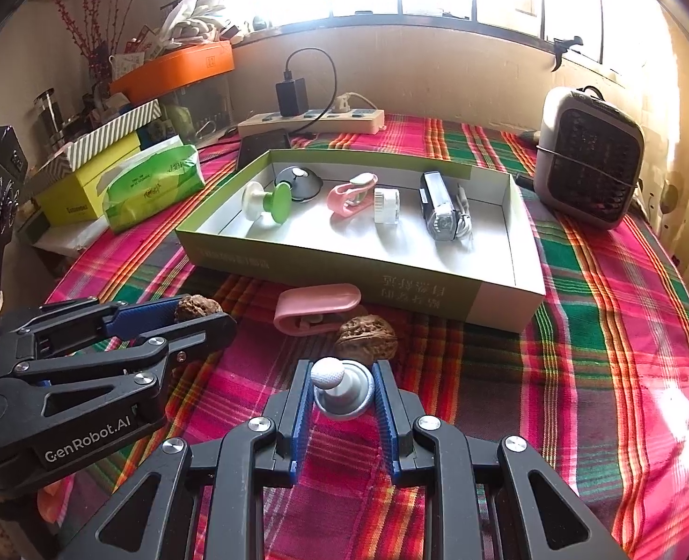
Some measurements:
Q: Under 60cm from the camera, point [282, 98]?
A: Yep
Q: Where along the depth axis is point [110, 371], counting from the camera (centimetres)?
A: 7.2cm
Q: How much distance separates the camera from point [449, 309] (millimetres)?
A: 151mm
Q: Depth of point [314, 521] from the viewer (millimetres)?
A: 89mm
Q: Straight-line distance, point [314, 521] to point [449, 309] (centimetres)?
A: 12.6cm
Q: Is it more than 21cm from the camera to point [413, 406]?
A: Nope
